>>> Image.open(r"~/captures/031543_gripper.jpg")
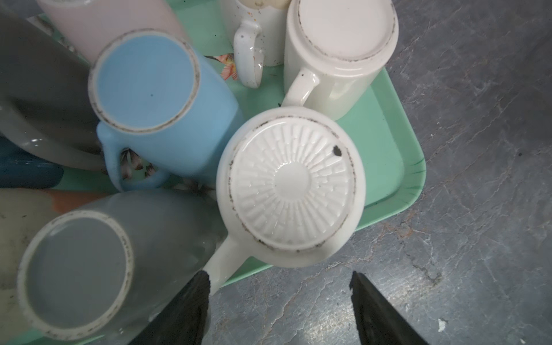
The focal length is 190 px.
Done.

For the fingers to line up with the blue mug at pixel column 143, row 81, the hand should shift 0.07 meters to the left.
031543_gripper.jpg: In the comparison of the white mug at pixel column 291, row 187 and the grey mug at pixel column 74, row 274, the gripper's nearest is the white mug.
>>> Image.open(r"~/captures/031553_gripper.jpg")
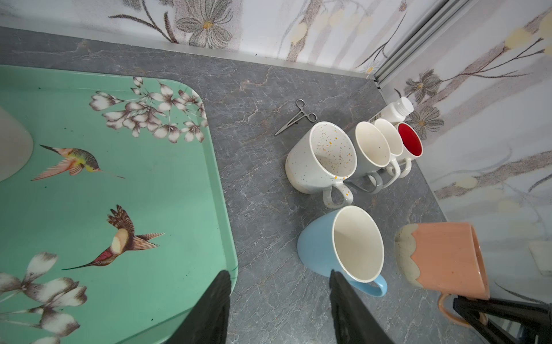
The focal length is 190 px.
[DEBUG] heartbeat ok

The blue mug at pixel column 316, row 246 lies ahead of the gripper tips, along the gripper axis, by 0.11 meters.
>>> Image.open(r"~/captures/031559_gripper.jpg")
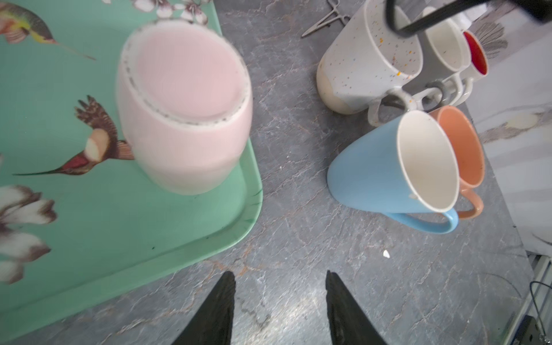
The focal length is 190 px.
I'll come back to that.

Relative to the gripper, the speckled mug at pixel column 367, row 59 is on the right.
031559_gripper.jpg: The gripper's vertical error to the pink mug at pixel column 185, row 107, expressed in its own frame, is 0.07 meters up.
